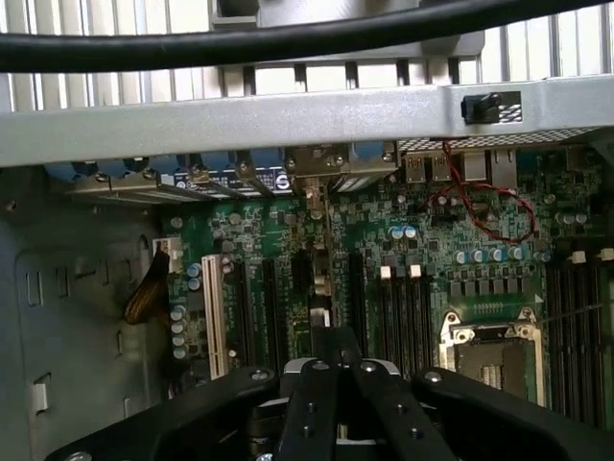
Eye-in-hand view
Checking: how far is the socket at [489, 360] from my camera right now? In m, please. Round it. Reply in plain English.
In this image, the depth of the socket at [489, 360] is roughly 0.27 meters.
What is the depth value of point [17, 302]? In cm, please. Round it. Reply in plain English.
Point [17, 302] appears at a camera distance of 14 centimeters.
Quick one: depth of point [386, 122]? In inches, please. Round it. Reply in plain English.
Relative to the camera, point [386, 122] sits at a depth of 5 inches.
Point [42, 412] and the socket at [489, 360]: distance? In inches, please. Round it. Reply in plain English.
The Euclidean distance from point [42, 412] to the socket at [489, 360] measures 11 inches.
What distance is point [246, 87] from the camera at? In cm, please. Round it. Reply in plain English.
The camera is separated from point [246, 87] by 29 centimeters.
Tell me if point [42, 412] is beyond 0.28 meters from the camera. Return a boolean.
false
